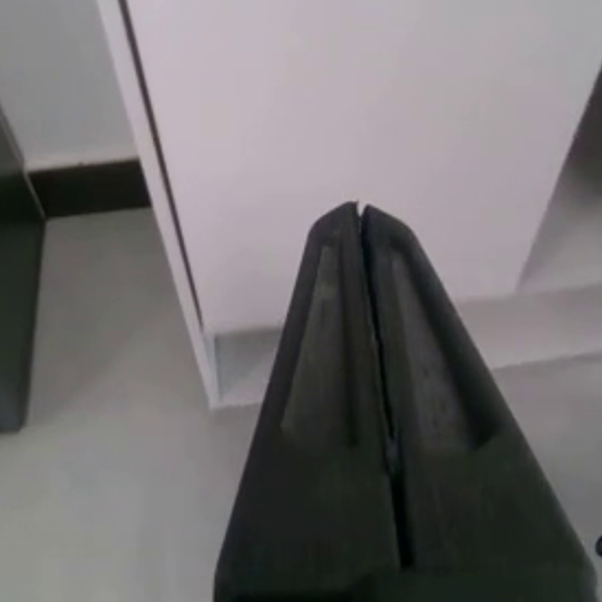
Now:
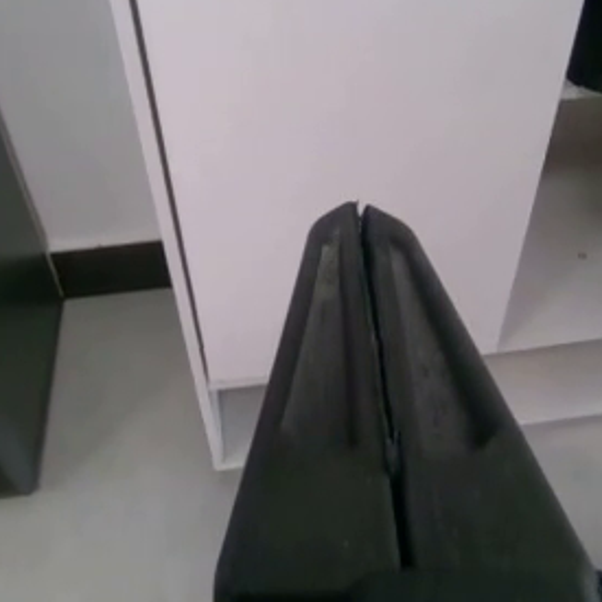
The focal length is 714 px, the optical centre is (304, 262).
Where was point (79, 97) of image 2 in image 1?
out of view
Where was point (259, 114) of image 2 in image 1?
[263, 48]
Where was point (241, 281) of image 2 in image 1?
[241, 228]
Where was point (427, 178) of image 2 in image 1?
[457, 118]
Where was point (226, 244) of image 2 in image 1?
[224, 190]
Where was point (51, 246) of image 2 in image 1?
[29, 165]
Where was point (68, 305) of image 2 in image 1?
[51, 226]
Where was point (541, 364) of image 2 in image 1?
[555, 297]
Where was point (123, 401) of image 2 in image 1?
[113, 332]
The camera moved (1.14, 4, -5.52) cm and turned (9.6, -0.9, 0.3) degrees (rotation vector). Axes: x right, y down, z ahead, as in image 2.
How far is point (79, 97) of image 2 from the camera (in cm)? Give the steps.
In image 1: out of view, so can't triangulate
Depth by eye ~ 66.7 cm
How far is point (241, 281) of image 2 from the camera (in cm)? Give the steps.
In image 1: (241, 228)
Lens distortion: small
With the camera's turn undone = (241, 228) rotated by (-9.6, 0.9, -0.3) degrees = (252, 348)
Shift in y = 348 - 281 = 67 px
Pixels from centre = 348 - 262 = 86 px
Depth = (focal length * move down - pixels from centre * move ahead) / shift = (714 * 4 - 86 * (-5.52)) / 67 = (2856 - (-474.72)) / 67 = 3330.72 / 67 = 49.7 cm
